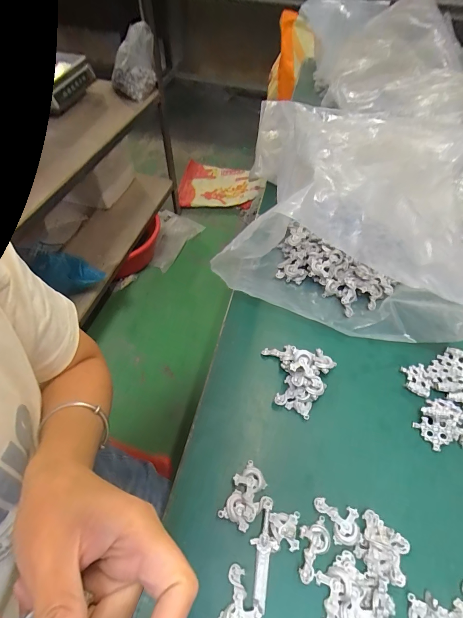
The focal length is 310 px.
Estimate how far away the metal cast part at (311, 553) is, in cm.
27.8
